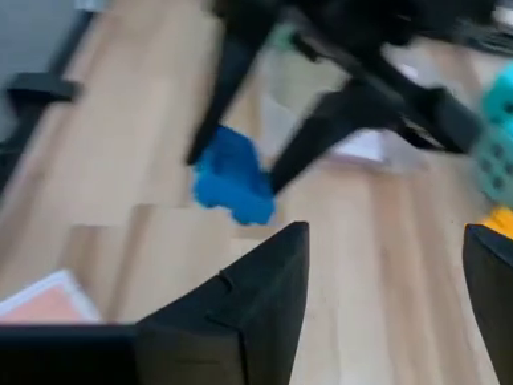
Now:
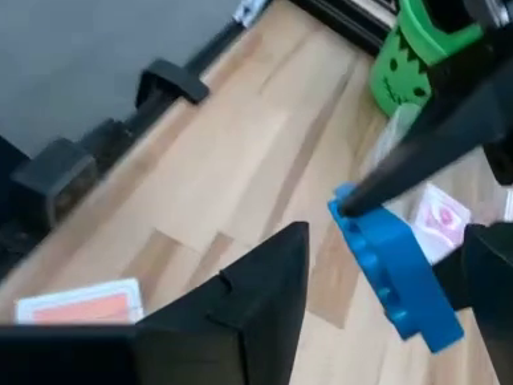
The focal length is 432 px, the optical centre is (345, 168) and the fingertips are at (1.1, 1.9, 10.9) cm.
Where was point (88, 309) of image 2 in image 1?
[30, 307]
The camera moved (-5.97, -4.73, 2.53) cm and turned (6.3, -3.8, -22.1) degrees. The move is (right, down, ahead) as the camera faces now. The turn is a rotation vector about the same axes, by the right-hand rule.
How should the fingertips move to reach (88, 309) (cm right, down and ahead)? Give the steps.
Same point in image 1: (30, 307)
Lens distortion: small
Without the rotation = (30, 307) rotated by (-6.3, 3.8, 22.1) degrees = (28, 229)
Shift in y = 229 - 309 = -80 px
Pixels from centre = 229 - 168 = 61 px
Depth = (focal length · move down - pixels from centre · move ahead) / shift = (432 · (-4.73) - 61 · 2.53) / (-80) = (-2043.36 - 154.33) / (-80) = -2197.69 / (-80) = 27.5 cm
Right of the camera ≈ -16.6 cm
Down from the camera ≈ 9.1 cm
Offset = (right, down, depth) - fingertips = (-16.6, 9.1, 27.5) - (1.1, 1.9, 10.9) = (-17.7, 7.2, 16.6) cm
If I closed now, would that point be between the fingertips? no
